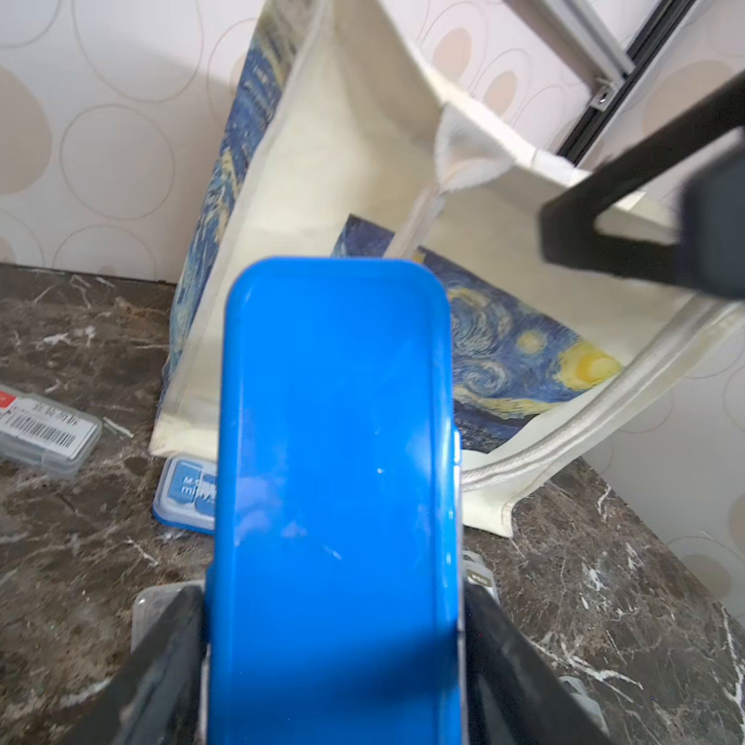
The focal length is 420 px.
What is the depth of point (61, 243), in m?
0.429
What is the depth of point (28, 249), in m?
0.418
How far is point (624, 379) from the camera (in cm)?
23.6
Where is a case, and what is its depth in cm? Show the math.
Position in the image: (334, 484)
Edge pixels: (216, 501), (459, 501)
Apparent size = 459 - 216 = 243 px
Actual size ~ 4.8 cm
Depth = focal length * actual size / apparent size = 420 * 4.8 / 243 = 8.3 cm
